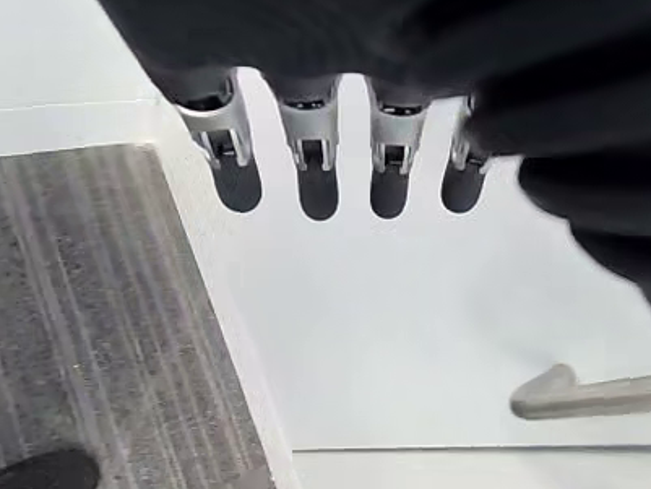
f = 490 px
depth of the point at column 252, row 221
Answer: I'd say 0.479 meters.
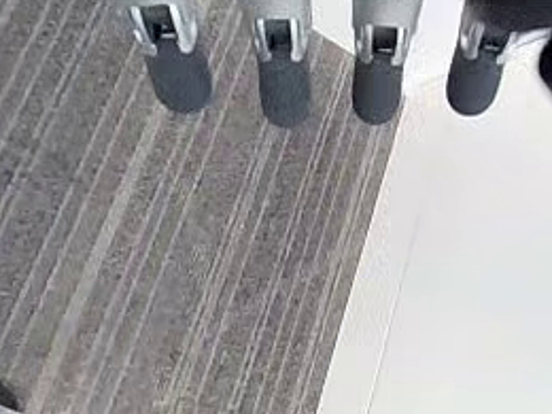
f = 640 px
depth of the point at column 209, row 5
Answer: I'd say 0.650 meters.
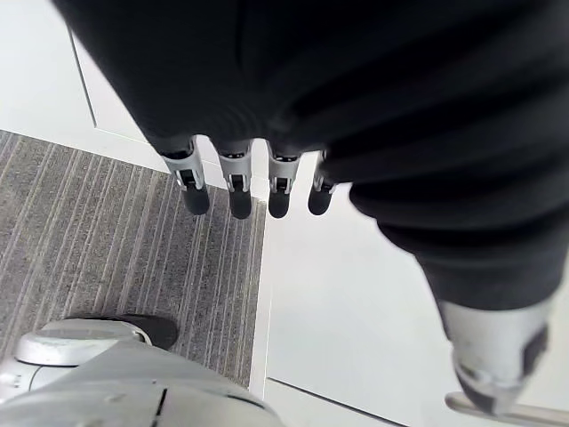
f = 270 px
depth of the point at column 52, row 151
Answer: I'd say 0.525 meters.
